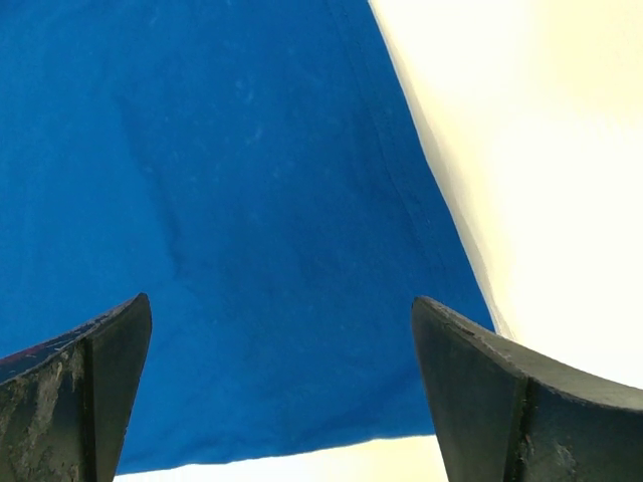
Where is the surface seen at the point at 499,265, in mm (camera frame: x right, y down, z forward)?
(79, 11, 199)

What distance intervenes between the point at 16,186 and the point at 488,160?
12.59 inches

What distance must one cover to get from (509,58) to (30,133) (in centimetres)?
30.7

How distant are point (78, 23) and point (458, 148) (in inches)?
9.89

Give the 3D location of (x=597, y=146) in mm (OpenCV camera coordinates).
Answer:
(111, -38, 182)

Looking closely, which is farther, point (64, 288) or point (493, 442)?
point (64, 288)

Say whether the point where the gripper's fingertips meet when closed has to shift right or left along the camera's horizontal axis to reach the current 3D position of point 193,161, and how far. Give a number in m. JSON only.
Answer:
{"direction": "left", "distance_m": 0.061}

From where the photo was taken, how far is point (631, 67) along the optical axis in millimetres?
176

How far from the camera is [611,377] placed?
0.616ft

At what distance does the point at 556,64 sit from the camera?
0.185 metres

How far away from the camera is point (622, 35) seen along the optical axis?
0.176 metres

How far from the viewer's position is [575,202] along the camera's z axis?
18.7cm

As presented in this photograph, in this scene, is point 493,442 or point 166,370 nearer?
point 493,442

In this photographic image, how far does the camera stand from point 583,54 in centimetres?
18.1

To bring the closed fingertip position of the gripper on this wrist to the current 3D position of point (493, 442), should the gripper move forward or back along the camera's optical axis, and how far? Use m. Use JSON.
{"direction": "back", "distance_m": 0.056}

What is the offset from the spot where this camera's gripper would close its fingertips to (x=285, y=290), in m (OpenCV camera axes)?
(-0.006, 0.006, 0.089)

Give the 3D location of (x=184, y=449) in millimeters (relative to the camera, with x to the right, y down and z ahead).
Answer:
(-89, 135, 272)

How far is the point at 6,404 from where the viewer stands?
6.7cm

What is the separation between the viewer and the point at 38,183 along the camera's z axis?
0.297m

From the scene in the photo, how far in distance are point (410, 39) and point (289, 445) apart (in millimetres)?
221

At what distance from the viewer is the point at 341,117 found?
217 mm

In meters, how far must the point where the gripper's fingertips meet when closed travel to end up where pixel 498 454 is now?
0.080

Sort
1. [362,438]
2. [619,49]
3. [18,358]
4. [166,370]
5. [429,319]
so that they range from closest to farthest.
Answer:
[18,358], [429,319], [619,49], [362,438], [166,370]

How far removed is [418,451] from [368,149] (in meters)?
0.153

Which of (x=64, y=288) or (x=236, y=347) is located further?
(x=64, y=288)

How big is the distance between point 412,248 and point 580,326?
0.077 metres

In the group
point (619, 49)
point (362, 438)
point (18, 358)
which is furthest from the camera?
point (362, 438)
